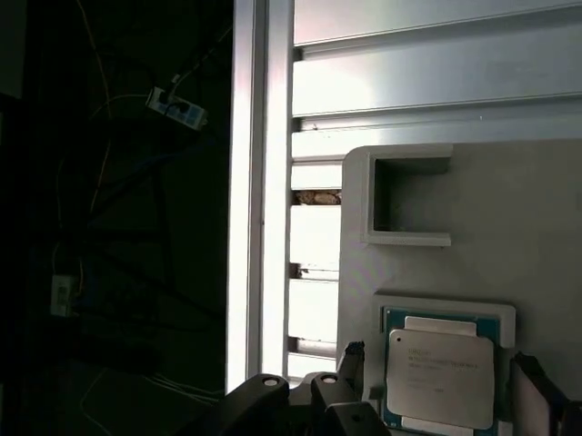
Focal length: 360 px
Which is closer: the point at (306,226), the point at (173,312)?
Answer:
the point at (306,226)
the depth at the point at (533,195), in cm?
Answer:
13.4 centimetres
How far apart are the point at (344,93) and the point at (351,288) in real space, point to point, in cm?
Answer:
8.9 centimetres
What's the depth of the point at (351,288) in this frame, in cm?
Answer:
15.9 centimetres
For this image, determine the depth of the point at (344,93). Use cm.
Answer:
16.4 centimetres
